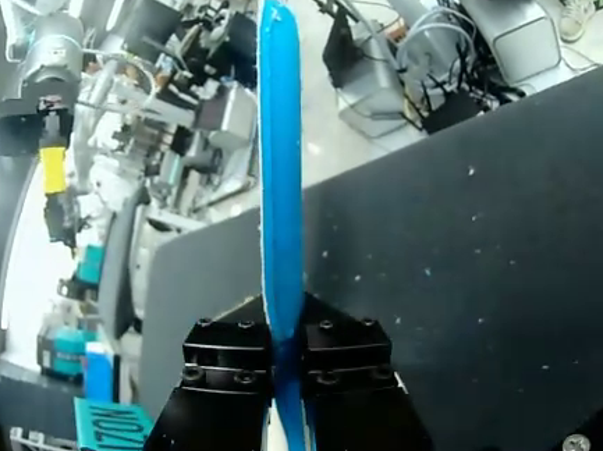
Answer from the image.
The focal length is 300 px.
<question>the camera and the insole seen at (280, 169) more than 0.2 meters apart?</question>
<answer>No</answer>
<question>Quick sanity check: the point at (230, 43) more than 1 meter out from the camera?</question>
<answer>Yes</answer>
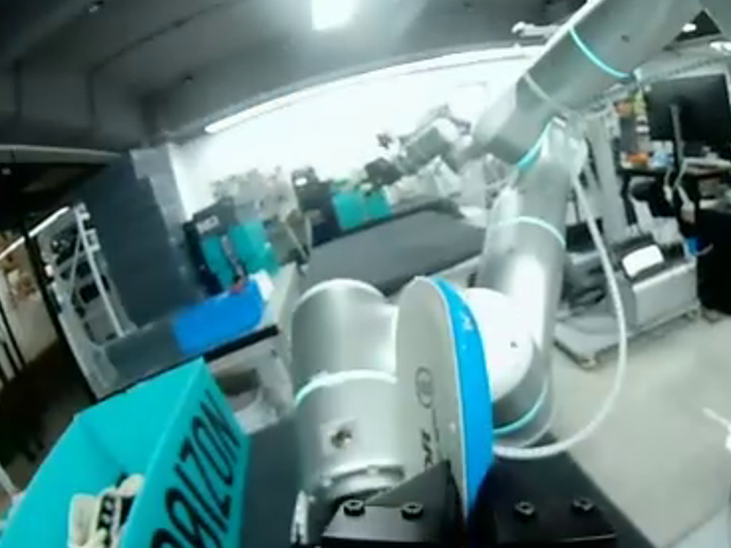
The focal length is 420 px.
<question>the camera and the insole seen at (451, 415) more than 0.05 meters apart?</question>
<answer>Yes</answer>
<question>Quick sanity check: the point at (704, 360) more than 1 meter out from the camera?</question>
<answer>Yes</answer>
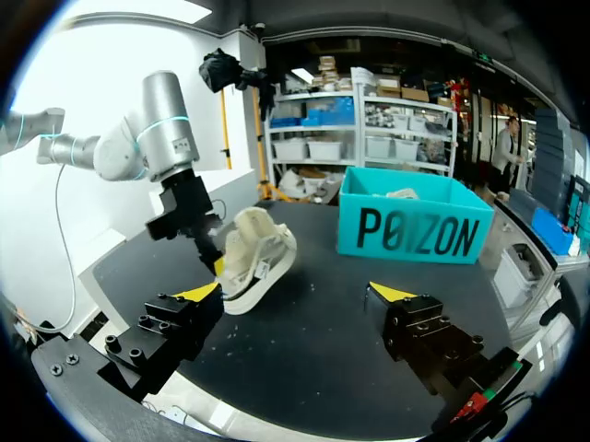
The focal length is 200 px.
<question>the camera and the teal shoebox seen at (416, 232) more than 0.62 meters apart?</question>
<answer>No</answer>
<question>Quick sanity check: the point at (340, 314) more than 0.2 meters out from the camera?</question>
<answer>Yes</answer>
